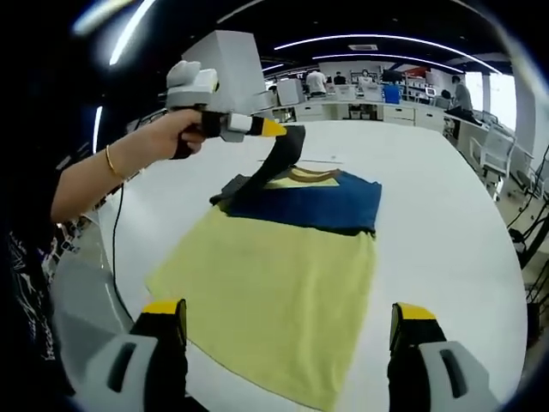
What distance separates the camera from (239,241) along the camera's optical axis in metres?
0.300

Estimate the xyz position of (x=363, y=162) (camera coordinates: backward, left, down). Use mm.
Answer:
(-438, -211, -155)

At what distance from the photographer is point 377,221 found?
27.3 cm

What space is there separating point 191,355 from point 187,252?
19.5cm

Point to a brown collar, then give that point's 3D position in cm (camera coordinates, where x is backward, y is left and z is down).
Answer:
(309,174), at (-42.3, -5.9, -11.0)

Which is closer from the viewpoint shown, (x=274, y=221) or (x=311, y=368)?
(x=311, y=368)

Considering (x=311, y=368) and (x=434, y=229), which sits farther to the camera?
(x=434, y=229)

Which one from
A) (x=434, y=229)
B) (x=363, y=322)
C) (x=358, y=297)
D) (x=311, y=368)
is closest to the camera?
(x=311, y=368)

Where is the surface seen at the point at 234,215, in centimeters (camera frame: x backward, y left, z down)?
(-36.0, 10.2, -1.1)

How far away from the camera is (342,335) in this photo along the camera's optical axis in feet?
0.515

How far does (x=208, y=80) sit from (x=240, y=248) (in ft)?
0.854

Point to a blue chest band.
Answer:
(317, 202)

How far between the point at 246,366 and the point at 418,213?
0.348 meters

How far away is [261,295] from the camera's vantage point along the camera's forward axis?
21.6 cm

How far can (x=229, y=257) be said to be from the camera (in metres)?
0.276

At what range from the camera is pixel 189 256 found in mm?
296

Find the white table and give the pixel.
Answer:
[446, 223]

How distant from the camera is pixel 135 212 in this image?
1.797 feet

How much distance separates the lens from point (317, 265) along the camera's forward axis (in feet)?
0.767

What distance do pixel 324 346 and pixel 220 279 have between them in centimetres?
17.2
